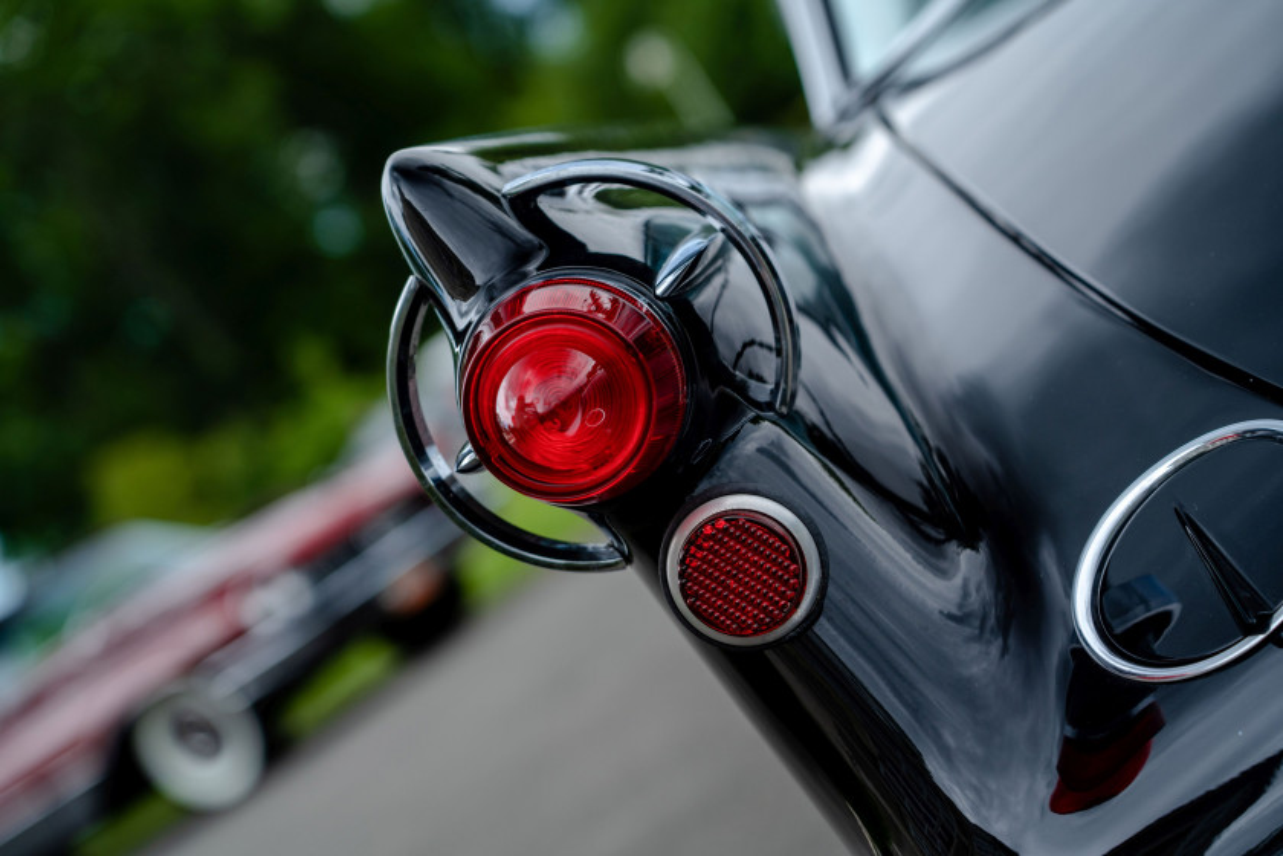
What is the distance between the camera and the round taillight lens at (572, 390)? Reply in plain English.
About 0.87 meters.
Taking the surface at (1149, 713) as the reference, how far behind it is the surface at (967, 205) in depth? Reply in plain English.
The surface at (967, 205) sits 0.18 meters further back.
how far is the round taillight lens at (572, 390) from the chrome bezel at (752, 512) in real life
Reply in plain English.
I get 0.11 meters.
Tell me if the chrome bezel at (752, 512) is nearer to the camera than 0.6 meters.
no
